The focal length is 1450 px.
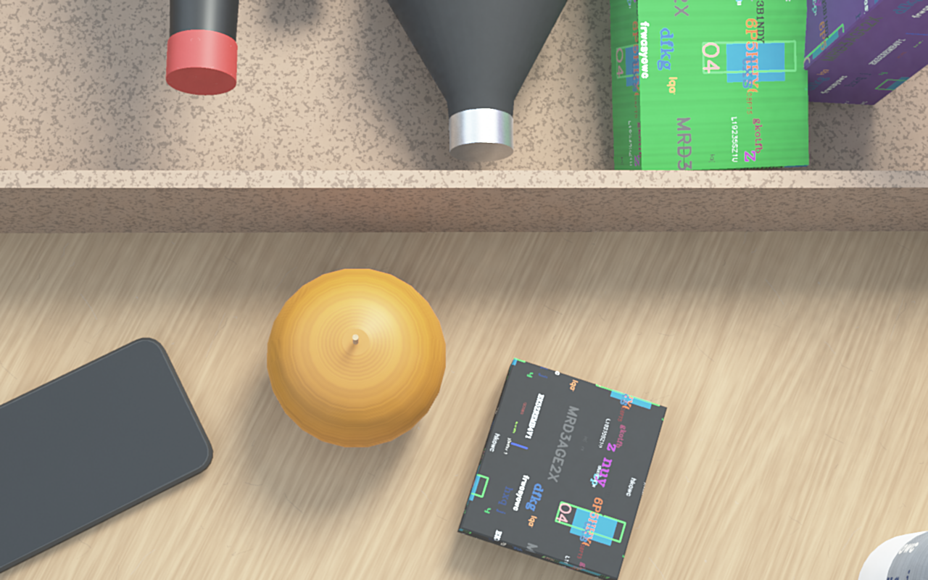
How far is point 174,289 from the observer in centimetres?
70.2

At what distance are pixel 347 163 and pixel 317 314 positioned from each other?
0.114 metres

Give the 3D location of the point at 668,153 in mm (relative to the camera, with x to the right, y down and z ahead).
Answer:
(96, -64, 678)

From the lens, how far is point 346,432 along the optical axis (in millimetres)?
636

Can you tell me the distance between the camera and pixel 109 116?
717 mm

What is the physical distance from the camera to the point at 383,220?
694 mm

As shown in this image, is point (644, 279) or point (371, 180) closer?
point (371, 180)

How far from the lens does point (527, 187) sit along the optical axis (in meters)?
0.646

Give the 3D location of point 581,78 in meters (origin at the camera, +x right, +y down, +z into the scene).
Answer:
(0.060, -0.107, 0.736)

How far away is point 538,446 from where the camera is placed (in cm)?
66.8

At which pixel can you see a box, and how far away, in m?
(562, 470), 0.666 m

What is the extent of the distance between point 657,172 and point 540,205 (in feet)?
0.190

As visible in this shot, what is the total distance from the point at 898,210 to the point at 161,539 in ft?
1.254

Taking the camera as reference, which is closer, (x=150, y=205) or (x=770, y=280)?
(x=150, y=205)

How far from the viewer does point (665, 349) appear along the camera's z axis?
0.710m

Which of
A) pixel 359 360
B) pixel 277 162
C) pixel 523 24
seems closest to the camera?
pixel 359 360

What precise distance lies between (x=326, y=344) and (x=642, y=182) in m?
0.159

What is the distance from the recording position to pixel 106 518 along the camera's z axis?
0.670 metres
